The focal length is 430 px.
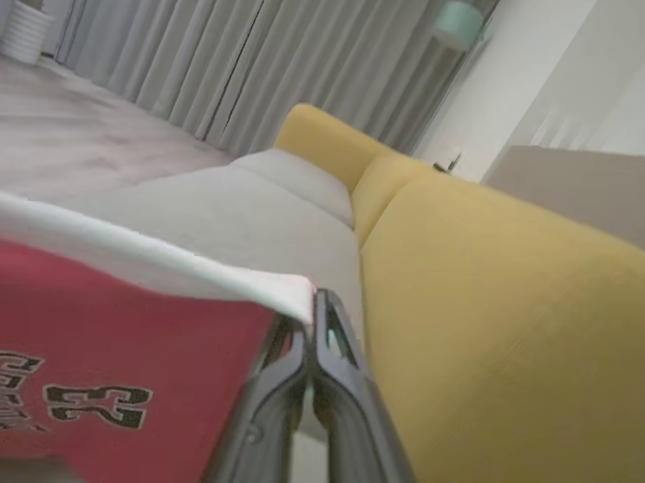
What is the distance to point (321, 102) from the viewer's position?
351.8cm

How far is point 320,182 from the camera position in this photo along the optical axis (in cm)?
215.8

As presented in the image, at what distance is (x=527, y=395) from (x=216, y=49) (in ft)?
11.761

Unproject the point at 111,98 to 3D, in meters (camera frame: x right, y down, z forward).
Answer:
(-1.623, -1.102, 3.284)

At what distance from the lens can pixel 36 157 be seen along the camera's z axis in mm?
1601

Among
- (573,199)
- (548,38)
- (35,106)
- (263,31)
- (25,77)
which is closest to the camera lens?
(573,199)

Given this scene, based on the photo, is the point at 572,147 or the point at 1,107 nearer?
the point at 572,147

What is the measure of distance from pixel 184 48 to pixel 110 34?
0.607 metres

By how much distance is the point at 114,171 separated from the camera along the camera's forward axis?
189.0 cm

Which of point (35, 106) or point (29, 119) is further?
point (35, 106)

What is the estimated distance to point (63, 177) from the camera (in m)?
1.571

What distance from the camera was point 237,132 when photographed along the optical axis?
11.765 ft

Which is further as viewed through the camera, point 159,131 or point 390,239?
point 159,131

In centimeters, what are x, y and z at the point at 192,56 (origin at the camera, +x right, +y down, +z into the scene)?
(-103.6, -147.4, 346.2)

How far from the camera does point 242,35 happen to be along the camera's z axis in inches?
134.67

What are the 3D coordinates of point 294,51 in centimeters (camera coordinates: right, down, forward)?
(-22.4, -148.6, 343.7)

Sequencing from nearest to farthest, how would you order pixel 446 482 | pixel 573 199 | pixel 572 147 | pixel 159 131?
pixel 446 482
pixel 573 199
pixel 572 147
pixel 159 131

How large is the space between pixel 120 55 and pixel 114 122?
45.53 inches

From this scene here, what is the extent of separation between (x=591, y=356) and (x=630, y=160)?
2.355 feet

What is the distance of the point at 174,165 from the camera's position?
245.6 cm

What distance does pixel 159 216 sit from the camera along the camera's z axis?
0.710 m

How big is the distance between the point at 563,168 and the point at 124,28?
11.398 ft

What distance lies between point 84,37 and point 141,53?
48.2 centimetres
